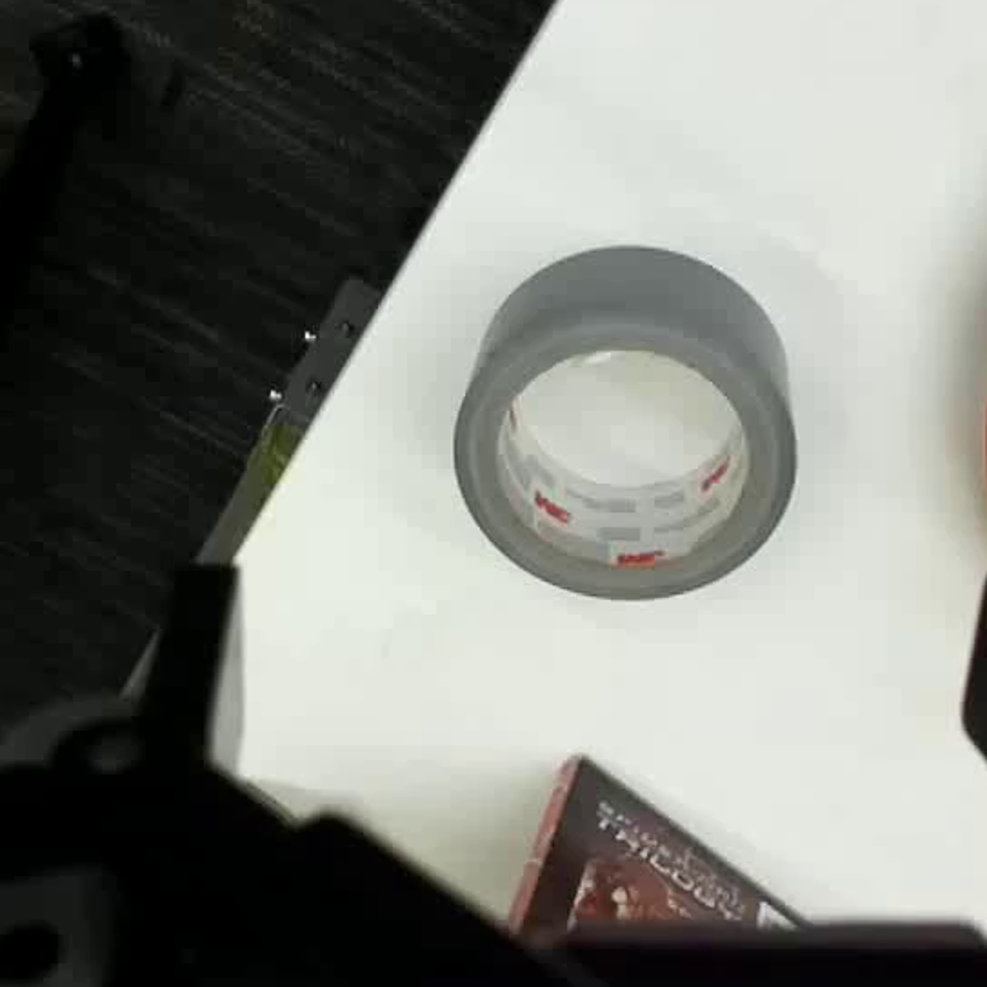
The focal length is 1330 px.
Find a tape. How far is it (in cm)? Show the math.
Position in the image: (626, 457)
Edges: (625, 248), (625, 598)
Apparent size = 598 - 248 = 350 px
True size ≈ 11.2 cm
Depth = focal length × true size / apparent size = 1330 × 11.2 / 350 = 42.6 cm
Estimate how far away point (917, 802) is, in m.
0.509
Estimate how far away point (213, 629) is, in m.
0.137
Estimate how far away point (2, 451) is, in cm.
145.9
